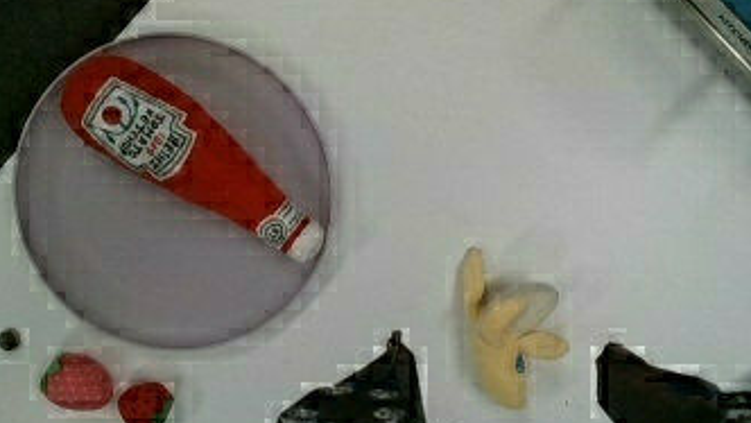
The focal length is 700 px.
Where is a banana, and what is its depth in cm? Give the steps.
Location: (501, 342)
Edge pixels: (467, 334), (547, 317)
Size in the image = √((547 − 467)² + (334 − 317)²) = 82 px
Actual size ≈ 6.5 cm
Depth = focal length × actual size / size in the image = 700 × 6.5 / 82 = 55.5 cm
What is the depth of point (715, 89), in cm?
55.7
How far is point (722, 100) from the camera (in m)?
0.557
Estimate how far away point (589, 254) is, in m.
0.556
